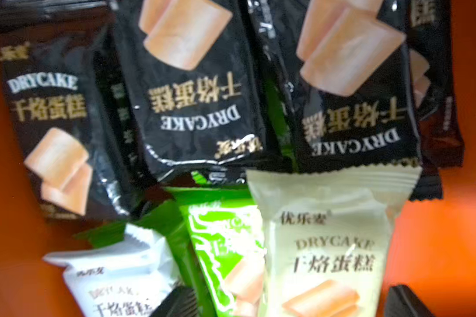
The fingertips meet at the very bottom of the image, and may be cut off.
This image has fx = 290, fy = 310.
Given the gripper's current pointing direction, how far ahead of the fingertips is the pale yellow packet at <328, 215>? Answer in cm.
~1.2 cm

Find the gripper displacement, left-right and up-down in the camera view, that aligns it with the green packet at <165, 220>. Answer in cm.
Left: 5.3 cm, up: 0.4 cm

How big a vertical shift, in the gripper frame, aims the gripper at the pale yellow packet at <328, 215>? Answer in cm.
Up: 2.7 cm

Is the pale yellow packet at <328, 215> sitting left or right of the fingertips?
Right

